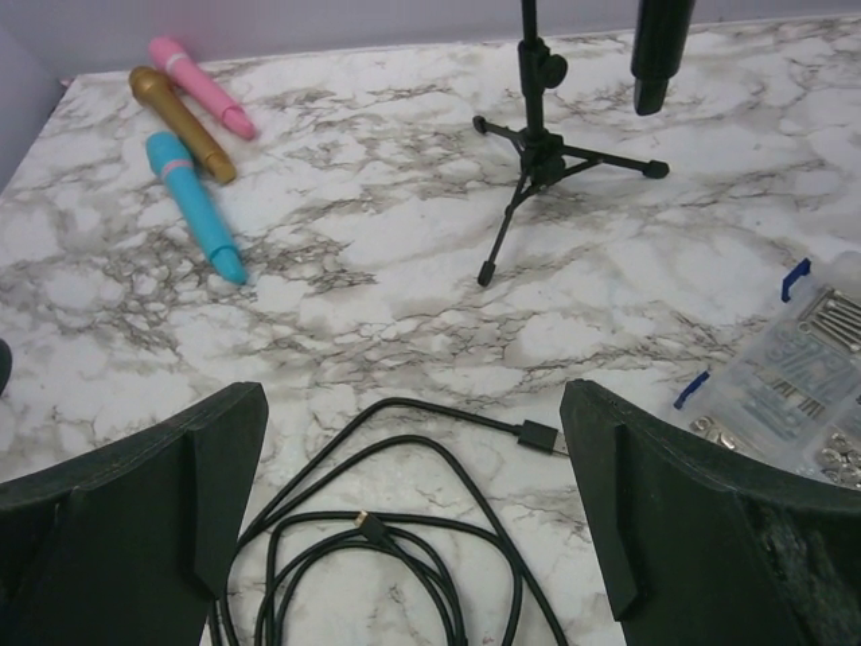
Operator: Find the distance between the microphone @ 659,70 and the camera. Use centimetres.
Robot: 34 centimetres.
Operator: Work out how far the gripper fingertips are from the stand @ 542,151. Use centimetres.
Robot: 35 centimetres.
Operator: Is the microphone @ 659,70 on the left or right of the gripper as seen in the photo?
Robot: Right.
